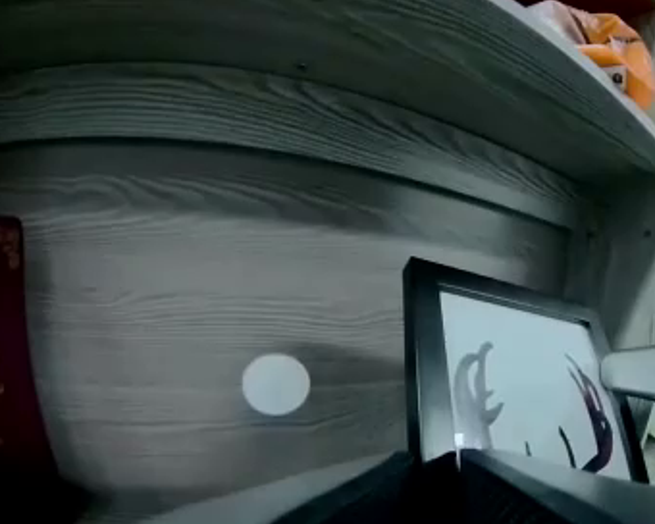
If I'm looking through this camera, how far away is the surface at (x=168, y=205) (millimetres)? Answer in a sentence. From the lens, the surface at (x=168, y=205) is about 206 millimetres away.
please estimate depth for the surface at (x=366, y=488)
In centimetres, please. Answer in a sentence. The camera sees the surface at (x=366, y=488) at a depth of 7 centimetres.
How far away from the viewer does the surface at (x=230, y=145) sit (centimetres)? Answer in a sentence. The distance from the camera to the surface at (x=230, y=145) is 21 centimetres.
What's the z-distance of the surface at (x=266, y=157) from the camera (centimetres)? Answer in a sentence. The camera sees the surface at (x=266, y=157) at a depth of 21 centimetres.
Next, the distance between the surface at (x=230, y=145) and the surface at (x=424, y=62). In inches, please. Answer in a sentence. The direct distance between the surface at (x=230, y=145) and the surface at (x=424, y=62) works out to 5 inches.
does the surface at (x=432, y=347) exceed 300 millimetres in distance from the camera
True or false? False
